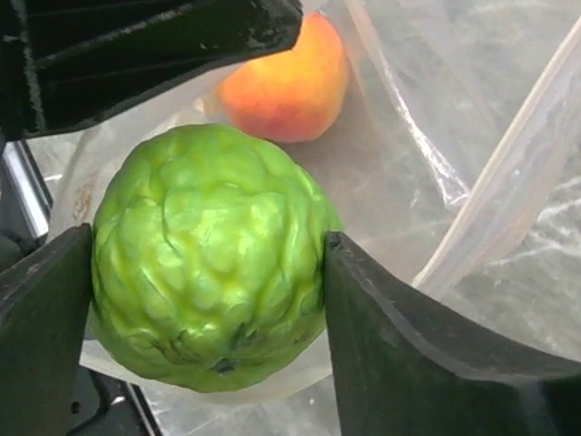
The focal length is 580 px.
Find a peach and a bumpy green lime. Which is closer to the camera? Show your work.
Peach: pixel (289, 86), depth ≈ 30.3 cm
Bumpy green lime: pixel (208, 280), depth ≈ 12.2 cm
Comparison: 12.2 < 30.3
Closer to the camera: bumpy green lime
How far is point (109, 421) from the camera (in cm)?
32.5
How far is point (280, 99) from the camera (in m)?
0.306
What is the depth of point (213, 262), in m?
0.123
